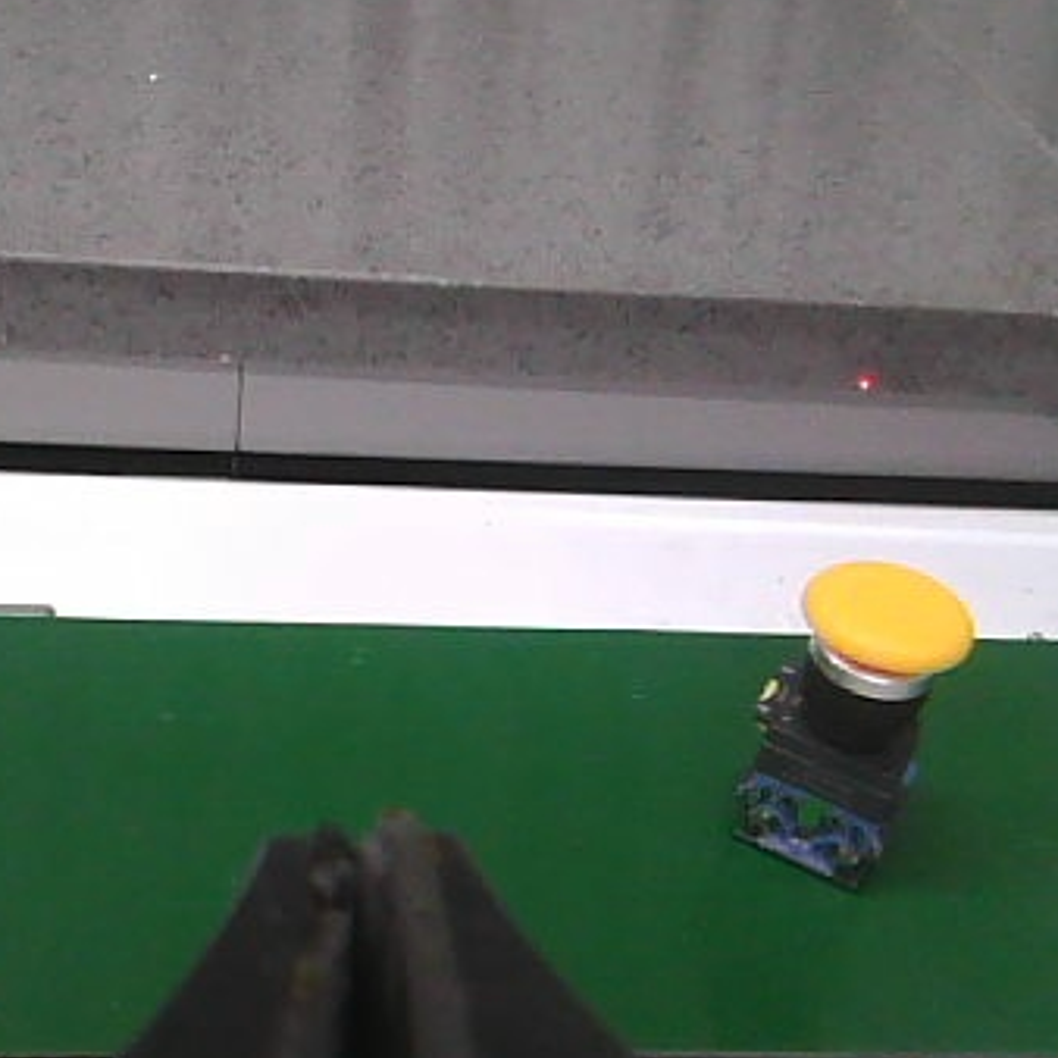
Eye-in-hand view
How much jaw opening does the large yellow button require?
about 4 centimeters
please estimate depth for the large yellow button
about 36 centimeters
